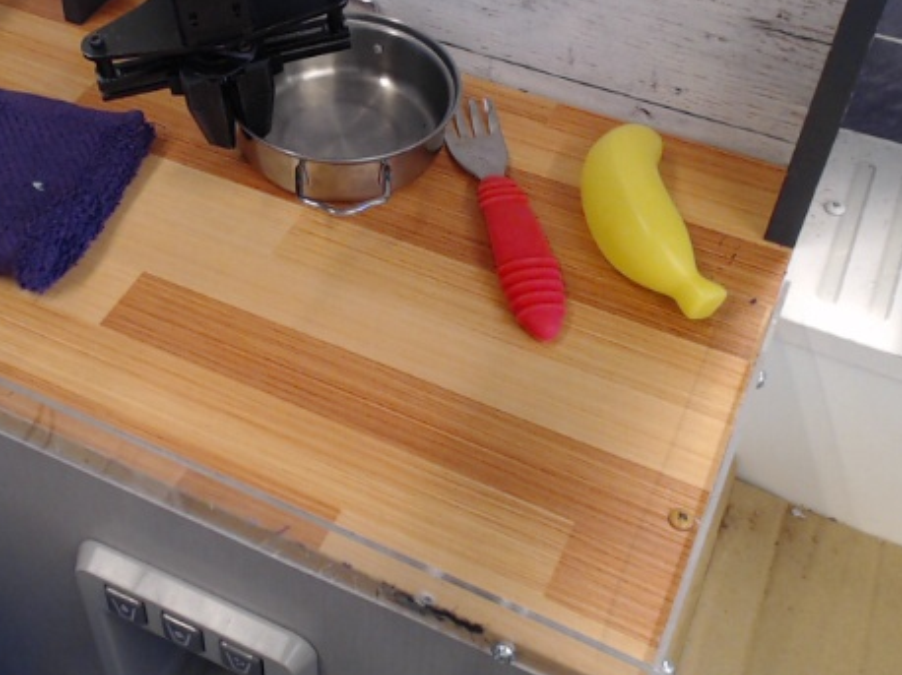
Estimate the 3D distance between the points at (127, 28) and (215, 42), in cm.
3.5
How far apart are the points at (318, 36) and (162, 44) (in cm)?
6.2
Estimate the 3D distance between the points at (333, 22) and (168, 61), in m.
0.067
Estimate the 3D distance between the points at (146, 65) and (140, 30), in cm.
1.8
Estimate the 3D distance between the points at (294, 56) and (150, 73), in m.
0.057
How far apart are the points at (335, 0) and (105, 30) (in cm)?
8.8
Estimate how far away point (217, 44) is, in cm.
44.9
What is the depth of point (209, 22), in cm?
44.2
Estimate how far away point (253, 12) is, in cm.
44.5
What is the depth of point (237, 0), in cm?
43.5
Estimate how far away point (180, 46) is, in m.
0.449
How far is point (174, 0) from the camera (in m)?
0.430
